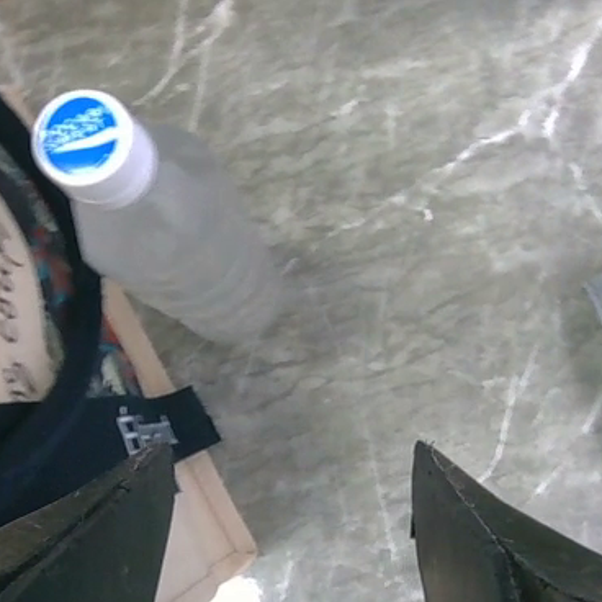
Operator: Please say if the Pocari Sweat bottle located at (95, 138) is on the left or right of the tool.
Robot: Left.
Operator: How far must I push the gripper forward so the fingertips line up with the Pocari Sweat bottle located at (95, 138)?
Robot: 9.3 cm.
